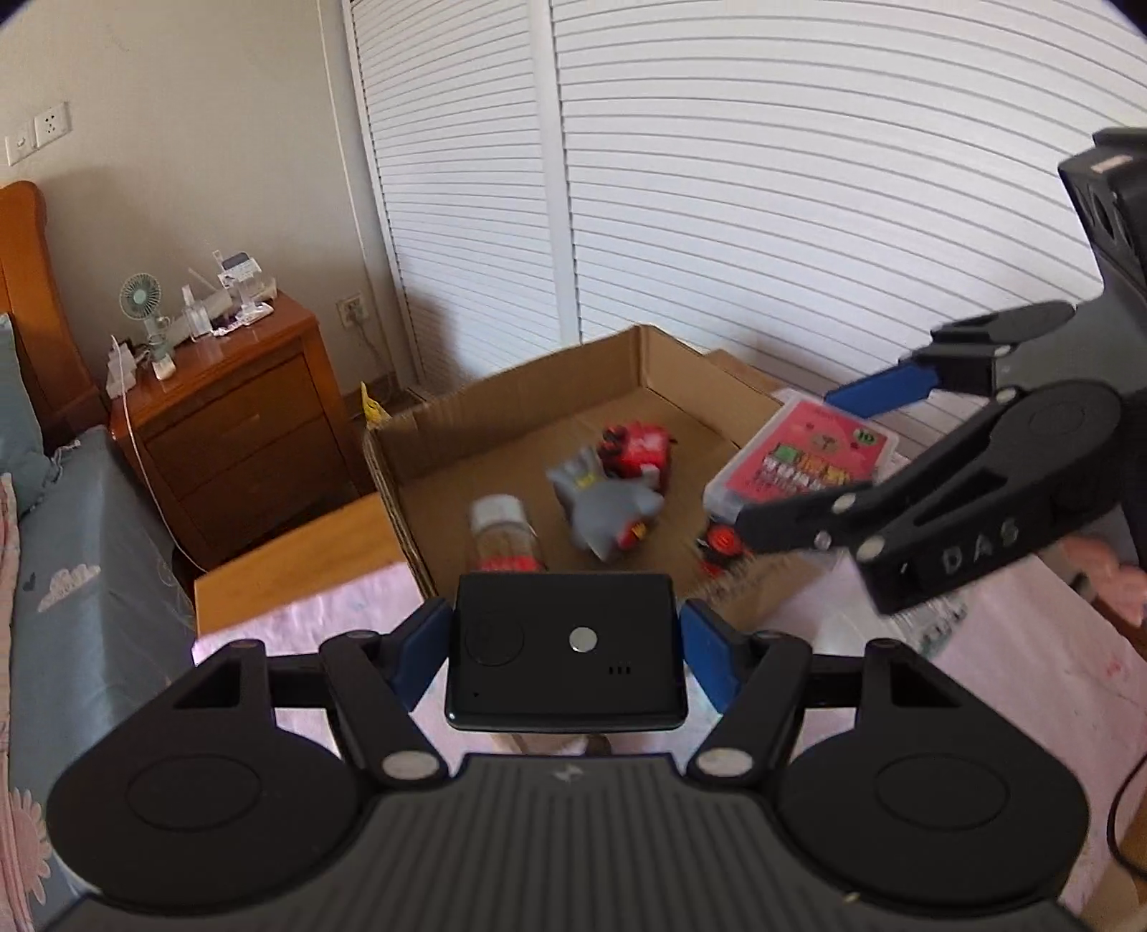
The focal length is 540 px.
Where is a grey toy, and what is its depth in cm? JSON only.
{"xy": [611, 515], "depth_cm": 30.4}
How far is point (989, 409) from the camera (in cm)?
11.8
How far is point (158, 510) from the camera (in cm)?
84.8
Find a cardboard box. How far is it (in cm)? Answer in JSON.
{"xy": [495, 435], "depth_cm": 42.9}
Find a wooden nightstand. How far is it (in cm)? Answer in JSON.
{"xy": [244, 441], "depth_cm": 94.4}
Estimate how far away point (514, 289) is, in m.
0.974
